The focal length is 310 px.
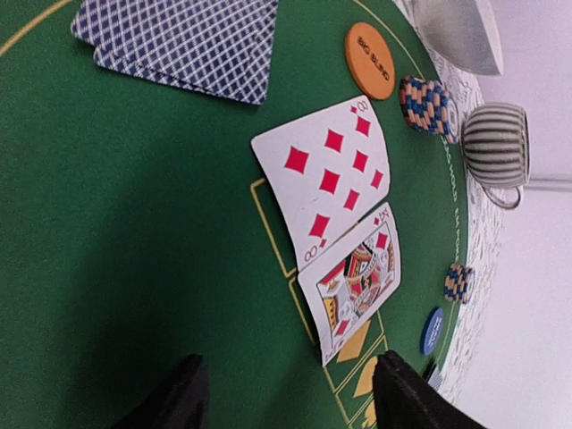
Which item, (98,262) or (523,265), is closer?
(98,262)

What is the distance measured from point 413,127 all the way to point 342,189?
0.10m

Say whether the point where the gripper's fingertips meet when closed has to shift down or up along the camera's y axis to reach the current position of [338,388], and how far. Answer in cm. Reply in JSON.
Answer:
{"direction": "down", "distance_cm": 5.2}

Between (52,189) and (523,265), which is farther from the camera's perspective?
(523,265)

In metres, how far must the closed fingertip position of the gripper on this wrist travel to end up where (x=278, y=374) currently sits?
0.04

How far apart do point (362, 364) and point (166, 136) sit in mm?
172

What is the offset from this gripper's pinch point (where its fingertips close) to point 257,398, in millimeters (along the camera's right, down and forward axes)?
(-15, 30, 25)

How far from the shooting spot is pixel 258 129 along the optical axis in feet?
0.37

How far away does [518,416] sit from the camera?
1.178 ft

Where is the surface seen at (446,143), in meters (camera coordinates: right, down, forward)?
(0.149, -0.065, 0.255)

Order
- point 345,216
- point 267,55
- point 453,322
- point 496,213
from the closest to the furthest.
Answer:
point 267,55, point 345,216, point 453,322, point 496,213

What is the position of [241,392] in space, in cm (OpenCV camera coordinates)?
(-1.9, 7.6, 11.2)

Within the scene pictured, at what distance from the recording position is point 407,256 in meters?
0.20

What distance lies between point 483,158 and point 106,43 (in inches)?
12.95

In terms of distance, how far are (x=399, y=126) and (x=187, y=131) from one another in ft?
0.48

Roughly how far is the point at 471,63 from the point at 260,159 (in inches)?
8.35

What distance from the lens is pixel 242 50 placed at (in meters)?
0.10

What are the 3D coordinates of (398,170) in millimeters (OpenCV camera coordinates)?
(71, -27, 187)

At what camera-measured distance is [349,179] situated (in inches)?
5.69

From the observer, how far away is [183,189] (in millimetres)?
94

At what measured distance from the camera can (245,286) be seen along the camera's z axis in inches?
4.40

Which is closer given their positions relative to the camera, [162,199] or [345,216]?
[162,199]

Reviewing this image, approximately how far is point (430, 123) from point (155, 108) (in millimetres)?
174

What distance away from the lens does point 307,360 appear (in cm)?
13.9

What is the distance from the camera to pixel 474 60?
19.5 centimetres

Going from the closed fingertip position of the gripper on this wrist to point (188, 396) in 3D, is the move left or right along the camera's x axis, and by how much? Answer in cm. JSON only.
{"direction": "left", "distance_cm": 3.1}

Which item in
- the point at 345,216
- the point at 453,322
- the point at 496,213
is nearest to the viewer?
the point at 345,216
